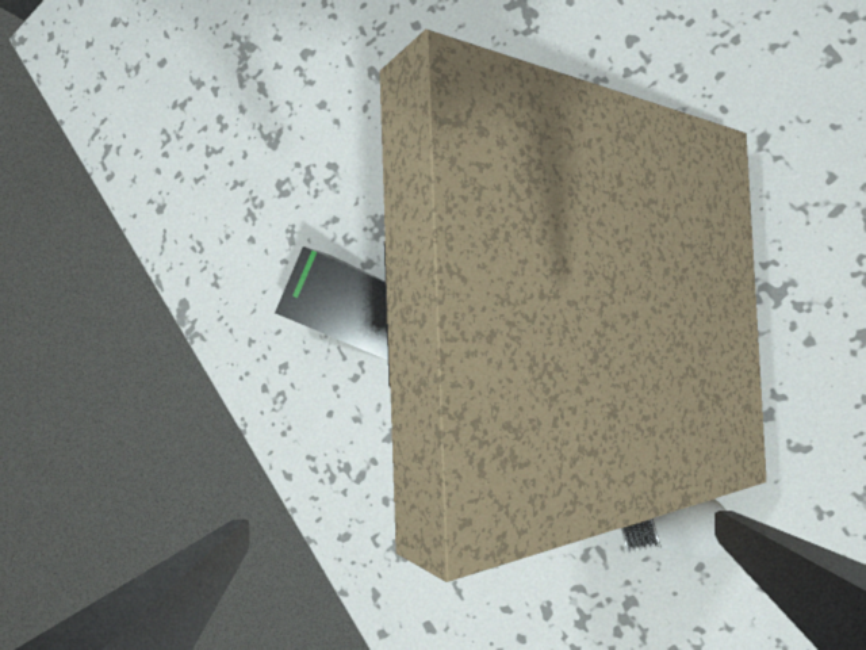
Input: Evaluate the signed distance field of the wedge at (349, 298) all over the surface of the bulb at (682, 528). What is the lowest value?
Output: 6.3 inches.
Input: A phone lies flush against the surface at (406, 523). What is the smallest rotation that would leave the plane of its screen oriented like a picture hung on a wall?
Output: 49 degrees.
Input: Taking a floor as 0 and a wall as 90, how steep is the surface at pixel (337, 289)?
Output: 28 degrees.
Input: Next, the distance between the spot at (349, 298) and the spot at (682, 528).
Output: 8.6 inches.
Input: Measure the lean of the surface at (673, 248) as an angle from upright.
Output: 41 degrees.
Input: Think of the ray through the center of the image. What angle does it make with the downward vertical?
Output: 16 degrees.
